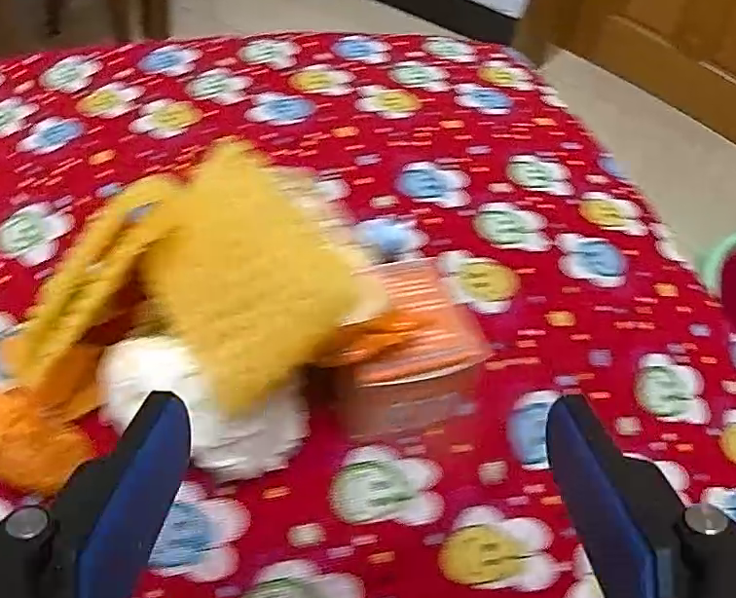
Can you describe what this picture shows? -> A two-fingered gripper reaches over a table with a bright floral cloth, where a heap of yellow, orange and white items lies beside a small box.
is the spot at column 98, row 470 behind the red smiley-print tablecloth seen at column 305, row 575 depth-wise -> No.
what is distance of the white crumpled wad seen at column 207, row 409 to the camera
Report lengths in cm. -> Approximately 17.9 cm.
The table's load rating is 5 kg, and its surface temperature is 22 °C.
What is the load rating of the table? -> The table's load rating is 5 kg.
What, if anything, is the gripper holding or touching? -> Nothing
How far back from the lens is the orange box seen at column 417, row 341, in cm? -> Approximately 20.4 cm.
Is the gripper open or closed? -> The gripper is open.
